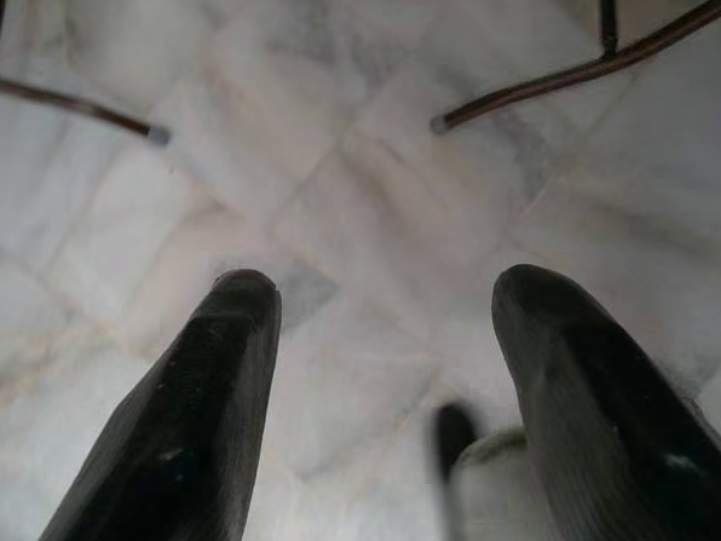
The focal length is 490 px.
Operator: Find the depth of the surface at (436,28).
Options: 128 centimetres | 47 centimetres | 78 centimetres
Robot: 78 centimetres
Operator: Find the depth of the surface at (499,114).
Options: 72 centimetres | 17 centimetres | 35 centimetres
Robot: 72 centimetres
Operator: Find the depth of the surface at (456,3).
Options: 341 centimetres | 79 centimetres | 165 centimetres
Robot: 79 centimetres
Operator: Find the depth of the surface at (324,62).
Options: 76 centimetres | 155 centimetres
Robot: 76 centimetres
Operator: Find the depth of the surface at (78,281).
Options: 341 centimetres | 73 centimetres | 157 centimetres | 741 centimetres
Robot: 73 centimetres
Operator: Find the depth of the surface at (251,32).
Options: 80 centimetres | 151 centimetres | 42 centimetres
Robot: 80 centimetres
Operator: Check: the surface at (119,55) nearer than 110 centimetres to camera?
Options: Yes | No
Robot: Yes
